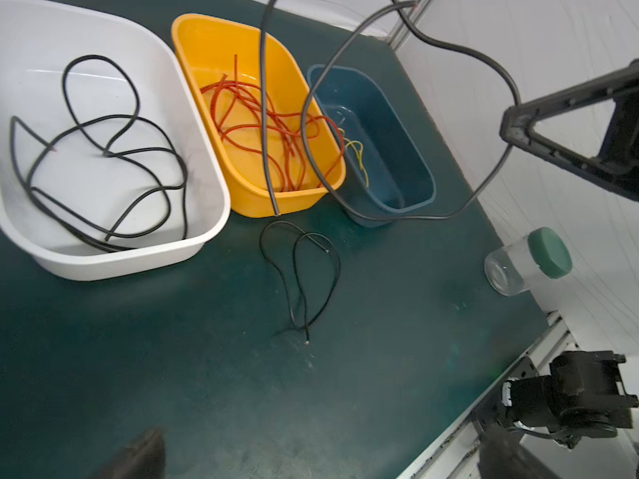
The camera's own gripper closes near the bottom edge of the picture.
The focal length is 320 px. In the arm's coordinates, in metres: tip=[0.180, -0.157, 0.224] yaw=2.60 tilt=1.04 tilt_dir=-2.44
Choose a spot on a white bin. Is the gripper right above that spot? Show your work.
White bin: at (20, 37)
Spot straight below the gripper: (185, 450)
Offset right in the picture ≈ -0.207 m
Offset up in the picture ≈ 0.309 m
Picture right, in the arm's axes = (cos(yaw), sin(yaw)) = (cos(2.60), sin(2.60)) = (-0.857, 0.516)
Picture up, in the arm's axes = (-sin(yaw), cos(yaw)) = (-0.516, -0.857)
Move = offset right · picture right + offset up · picture up = -0.207 · (-0.857, 0.516) + 0.309 · (-0.516, -0.857) = (0.018, -0.372) m
Target = tip + move = (0.180, -0.157) + (0.018, -0.372) = (0.198, -0.529) m
Length of the move = √(0.018² + (-0.372)²) = 0.372 m
Lined up (within 0.02 m)? 0.372 ≥ 0.02, so no
